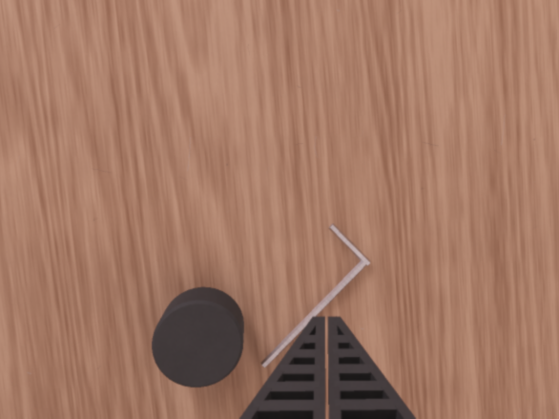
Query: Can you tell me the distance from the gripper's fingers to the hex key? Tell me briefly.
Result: Around 0.103m, I'd say.
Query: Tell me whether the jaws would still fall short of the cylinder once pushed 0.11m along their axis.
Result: no
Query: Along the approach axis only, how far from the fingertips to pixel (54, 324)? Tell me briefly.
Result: Looks like 0.063m.
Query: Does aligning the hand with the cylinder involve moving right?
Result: no
